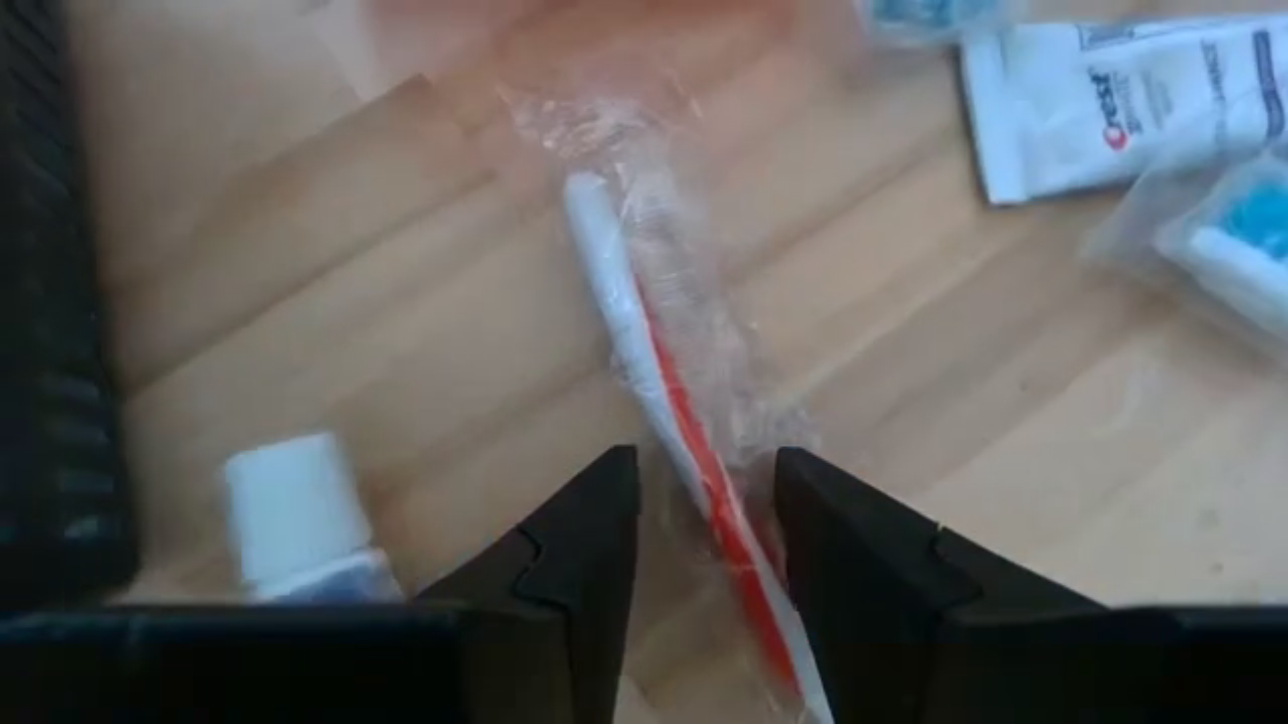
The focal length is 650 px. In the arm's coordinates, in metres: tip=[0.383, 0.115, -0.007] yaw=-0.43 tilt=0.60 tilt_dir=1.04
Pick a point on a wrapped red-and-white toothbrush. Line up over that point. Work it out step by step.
Wrapped red-and-white toothbrush: pixel (675, 431)
Spot straight below the gripper: (709, 481)
Offset right in the image ≈ -0.006 m
Offset up in the image ≈ 0.007 m
Image right, in the arm's axes = (cos(yaw), sin(yaw)) = (cos(-0.43), sin(-0.43)) = (0.909, -0.417)
Image up, in the arm's axes = (-sin(yaw), cos(yaw)) = (0.417, 0.909)
Move = offset right · image right + offset up · image up = -0.006 · (0.909, -0.417) + 0.007 · (0.417, 0.909) = (-0.003, 0.009) m
Target = tip + move = (0.383, 0.115) + (-0.003, 0.009) = (0.380, 0.124) m
Distance to move = √((-0.003)² + 0.009²) = 0.009 m
Lined up already (within 0.02 m)? 0.009 < 0.02, so yes
